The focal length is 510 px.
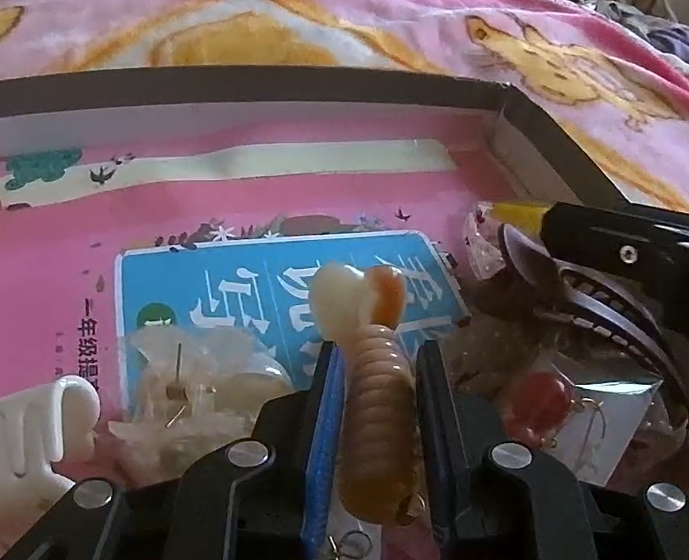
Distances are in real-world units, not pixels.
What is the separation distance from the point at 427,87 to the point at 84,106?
166 mm

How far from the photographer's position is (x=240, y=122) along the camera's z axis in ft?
0.724

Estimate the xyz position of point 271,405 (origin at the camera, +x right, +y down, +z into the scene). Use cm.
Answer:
(-1.5, 2.5, 9.9)

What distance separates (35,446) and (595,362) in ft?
0.476

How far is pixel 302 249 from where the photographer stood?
18.6cm

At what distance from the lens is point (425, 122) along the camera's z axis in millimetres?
250

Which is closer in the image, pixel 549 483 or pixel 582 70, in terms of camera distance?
pixel 549 483

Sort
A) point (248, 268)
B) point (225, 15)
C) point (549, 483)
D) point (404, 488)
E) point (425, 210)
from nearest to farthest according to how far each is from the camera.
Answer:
point (549, 483) < point (404, 488) < point (248, 268) < point (425, 210) < point (225, 15)

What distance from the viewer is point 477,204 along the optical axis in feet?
0.753

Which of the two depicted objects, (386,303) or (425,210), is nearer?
(386,303)

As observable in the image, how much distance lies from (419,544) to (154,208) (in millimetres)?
150

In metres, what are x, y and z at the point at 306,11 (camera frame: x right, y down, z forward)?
(-0.034, -0.216, 0.369)

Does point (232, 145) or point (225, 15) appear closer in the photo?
point (232, 145)

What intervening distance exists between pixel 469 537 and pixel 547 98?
0.349 meters

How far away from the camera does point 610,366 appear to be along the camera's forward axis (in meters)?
0.136

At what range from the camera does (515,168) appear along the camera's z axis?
251mm

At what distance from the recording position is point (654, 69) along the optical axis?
0.474m

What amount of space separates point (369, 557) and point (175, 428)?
0.180 feet

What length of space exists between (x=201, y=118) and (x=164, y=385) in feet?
0.467

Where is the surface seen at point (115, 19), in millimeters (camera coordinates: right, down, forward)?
(-168, -182, 302)

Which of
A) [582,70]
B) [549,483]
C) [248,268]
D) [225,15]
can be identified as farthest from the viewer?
[582,70]

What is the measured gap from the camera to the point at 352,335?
13.4 centimetres

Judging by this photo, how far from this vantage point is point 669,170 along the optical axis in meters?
0.304
